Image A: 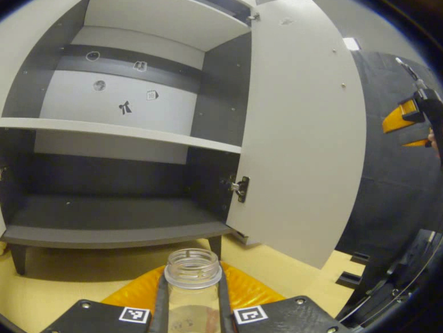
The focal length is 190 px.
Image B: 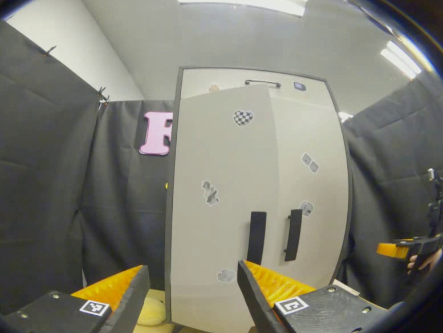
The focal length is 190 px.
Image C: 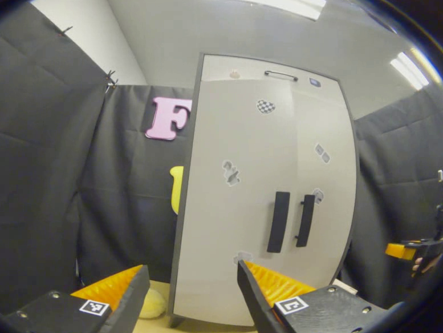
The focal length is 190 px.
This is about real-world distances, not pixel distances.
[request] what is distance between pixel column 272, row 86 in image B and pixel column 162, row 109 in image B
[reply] around 33.4 inches
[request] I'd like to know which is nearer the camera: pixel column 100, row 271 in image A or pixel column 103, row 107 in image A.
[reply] pixel column 100, row 271 in image A
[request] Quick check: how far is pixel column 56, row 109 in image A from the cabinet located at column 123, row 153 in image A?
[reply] around 10.7 inches
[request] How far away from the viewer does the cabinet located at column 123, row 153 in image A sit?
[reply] around 19.3 inches
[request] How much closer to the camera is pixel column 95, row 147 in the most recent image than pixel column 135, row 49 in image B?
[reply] 33.7 inches
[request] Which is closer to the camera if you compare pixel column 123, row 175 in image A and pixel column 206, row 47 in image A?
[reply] pixel column 123, row 175 in image A
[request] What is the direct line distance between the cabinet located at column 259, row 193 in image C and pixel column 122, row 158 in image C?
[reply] around 32.7 inches
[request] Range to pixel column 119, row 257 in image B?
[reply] around 31.1 inches
